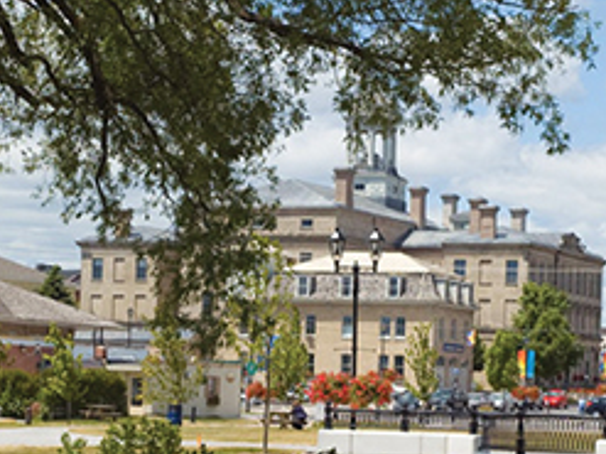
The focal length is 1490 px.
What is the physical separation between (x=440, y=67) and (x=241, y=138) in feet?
11.1

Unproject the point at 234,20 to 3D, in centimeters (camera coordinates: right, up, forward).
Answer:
(-81, 245, 1799)

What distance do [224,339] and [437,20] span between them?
6.08m

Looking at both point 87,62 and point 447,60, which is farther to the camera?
point 87,62

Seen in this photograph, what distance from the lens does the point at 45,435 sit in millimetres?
43815

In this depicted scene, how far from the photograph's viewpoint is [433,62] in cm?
1627

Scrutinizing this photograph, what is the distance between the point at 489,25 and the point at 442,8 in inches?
21.2

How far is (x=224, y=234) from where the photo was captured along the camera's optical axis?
18.3 metres

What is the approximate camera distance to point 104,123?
63.5ft

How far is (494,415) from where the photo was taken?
1445 inches

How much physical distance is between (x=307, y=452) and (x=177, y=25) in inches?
844

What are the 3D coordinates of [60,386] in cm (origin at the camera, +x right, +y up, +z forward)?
(-753, -497, 4689)

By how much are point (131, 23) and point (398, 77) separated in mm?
4416

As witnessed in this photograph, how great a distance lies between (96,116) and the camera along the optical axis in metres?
20.1

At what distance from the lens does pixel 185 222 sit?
1844 cm

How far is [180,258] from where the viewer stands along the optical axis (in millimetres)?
18663

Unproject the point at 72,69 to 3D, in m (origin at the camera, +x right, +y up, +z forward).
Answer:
(-3.09, 2.10, 20.48)

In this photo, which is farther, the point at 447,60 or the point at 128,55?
the point at 128,55

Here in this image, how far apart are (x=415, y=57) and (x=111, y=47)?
4.65 metres

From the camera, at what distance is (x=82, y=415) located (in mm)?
58335
